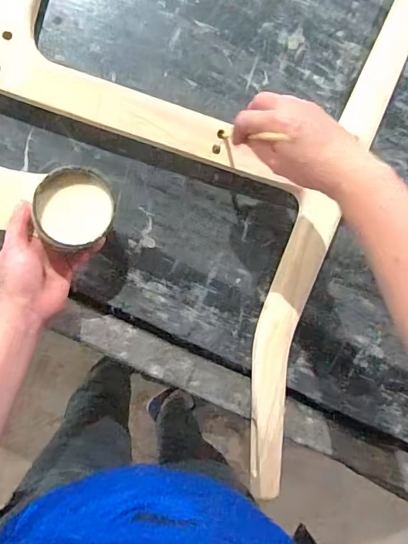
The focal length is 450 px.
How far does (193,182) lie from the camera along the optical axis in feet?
1.81

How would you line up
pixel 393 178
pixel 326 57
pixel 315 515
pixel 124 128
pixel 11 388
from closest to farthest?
pixel 393 178 → pixel 11 388 → pixel 124 128 → pixel 326 57 → pixel 315 515

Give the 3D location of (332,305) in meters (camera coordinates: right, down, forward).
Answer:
(0.163, 0.040, 0.598)

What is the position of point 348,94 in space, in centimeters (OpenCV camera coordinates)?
(18.8, -23.2, 57.0)

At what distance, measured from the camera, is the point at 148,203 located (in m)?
0.55

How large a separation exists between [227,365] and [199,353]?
0.04 m

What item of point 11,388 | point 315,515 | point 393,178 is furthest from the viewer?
point 315,515

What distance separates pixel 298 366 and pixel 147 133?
34.5cm

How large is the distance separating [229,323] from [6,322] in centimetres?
26.6

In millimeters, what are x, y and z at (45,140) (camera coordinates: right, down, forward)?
(-191, -159, 520)

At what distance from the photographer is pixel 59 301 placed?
0.47 m

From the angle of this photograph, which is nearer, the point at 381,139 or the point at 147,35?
the point at 147,35

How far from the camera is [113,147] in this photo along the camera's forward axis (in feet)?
1.74

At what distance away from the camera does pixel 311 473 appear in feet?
4.41

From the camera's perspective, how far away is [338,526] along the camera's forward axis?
1.31m

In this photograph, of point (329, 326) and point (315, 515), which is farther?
point (315, 515)

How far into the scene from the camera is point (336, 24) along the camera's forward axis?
0.56 meters

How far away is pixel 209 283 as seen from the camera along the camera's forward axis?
1.872ft

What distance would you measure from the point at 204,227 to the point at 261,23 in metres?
0.27

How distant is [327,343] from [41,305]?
0.36 m

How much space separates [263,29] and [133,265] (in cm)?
34.2

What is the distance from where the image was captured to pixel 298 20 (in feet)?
1.82
